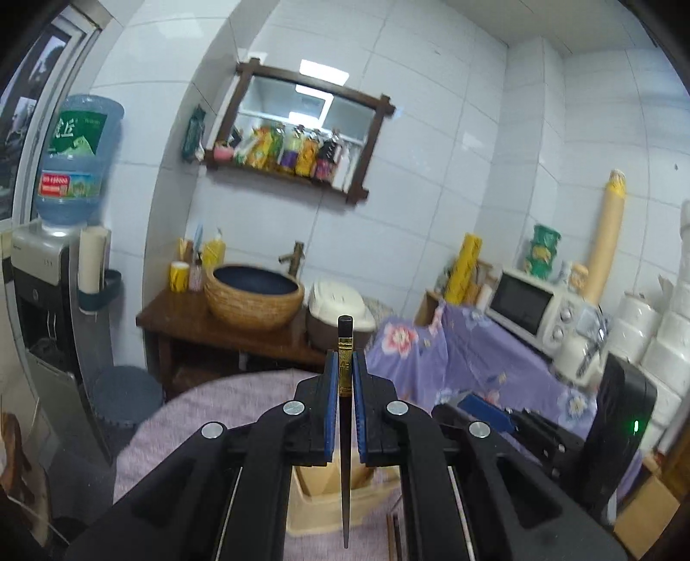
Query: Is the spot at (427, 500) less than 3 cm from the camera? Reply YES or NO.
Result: NO
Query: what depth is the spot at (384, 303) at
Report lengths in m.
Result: 1.414 m
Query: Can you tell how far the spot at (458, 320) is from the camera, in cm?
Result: 114.7 cm
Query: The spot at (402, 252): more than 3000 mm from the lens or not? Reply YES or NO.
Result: NO
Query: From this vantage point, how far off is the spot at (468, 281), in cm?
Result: 123.1 cm
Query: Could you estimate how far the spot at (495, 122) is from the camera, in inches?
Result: 47.9 in
